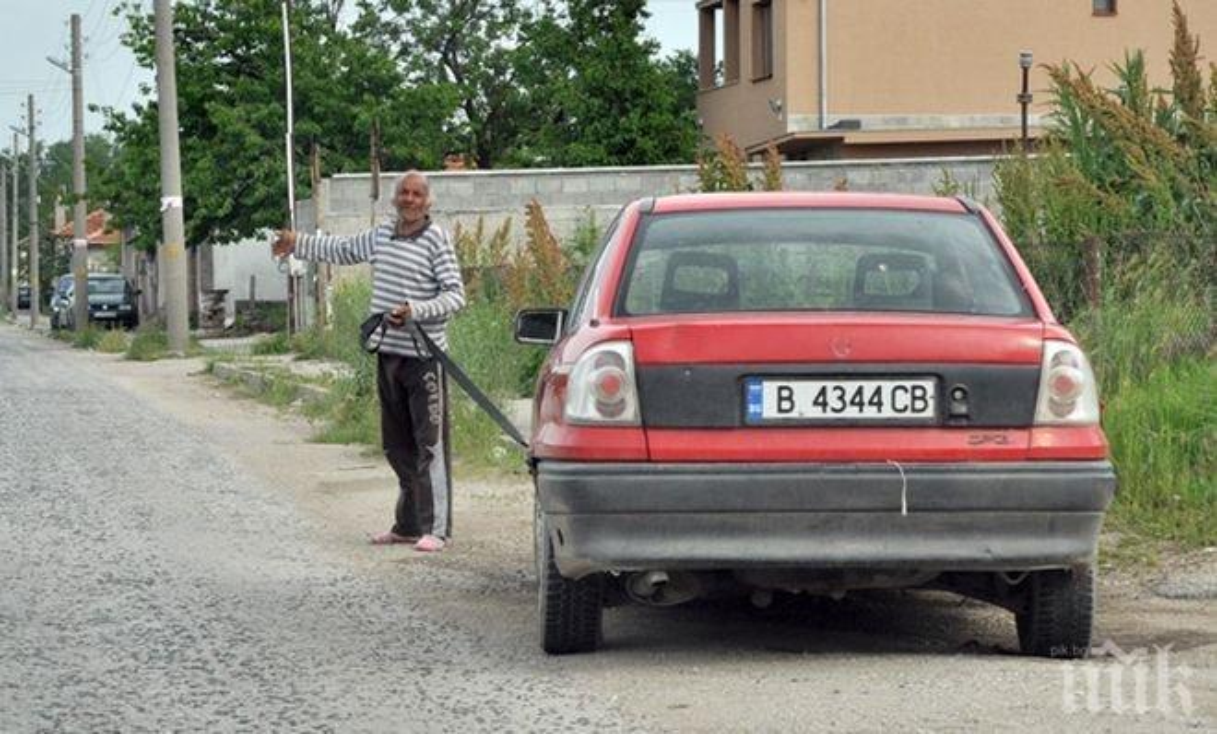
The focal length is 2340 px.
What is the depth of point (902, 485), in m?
6.664
